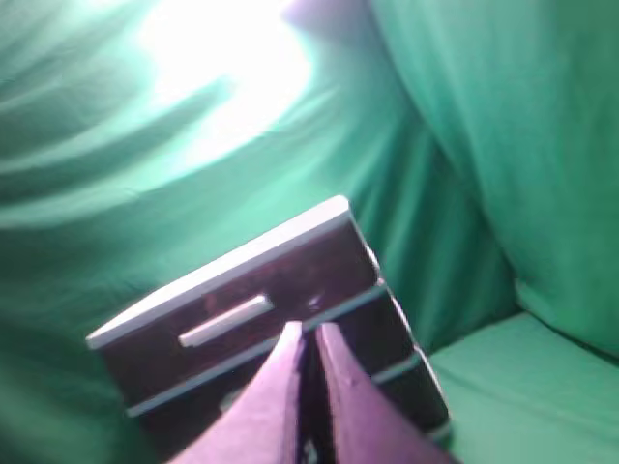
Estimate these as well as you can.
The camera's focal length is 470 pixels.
Q: Depth-wise, which is further back, the point at column 338, row 384 or the point at column 447, row 164?
Options: the point at column 338, row 384 | the point at column 447, row 164
A: the point at column 447, row 164
Q: How far into the scene is the point at column 400, row 79, counting from the camera?
Options: 751 millimetres | 345 millimetres
A: 751 millimetres
Q: Depth order question: does the point at column 414, row 350 come after the point at column 138, row 202 going away from the camera?
Options: Yes | No
A: No
